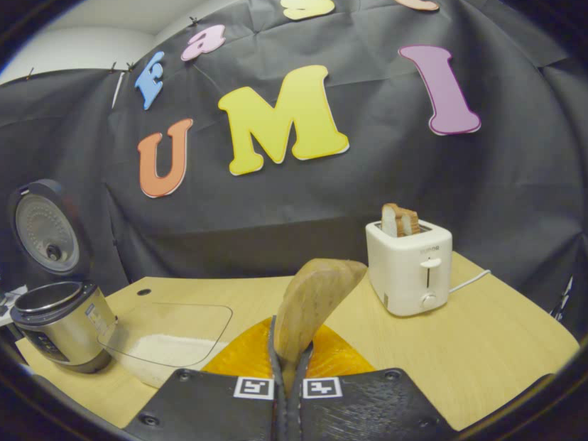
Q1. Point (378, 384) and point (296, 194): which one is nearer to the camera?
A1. Point (378, 384)

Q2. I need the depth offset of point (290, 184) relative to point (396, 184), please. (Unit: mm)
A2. Around 84 mm

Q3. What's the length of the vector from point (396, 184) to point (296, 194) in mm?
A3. Around 256 mm

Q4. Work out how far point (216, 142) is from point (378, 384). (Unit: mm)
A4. Around 753 mm

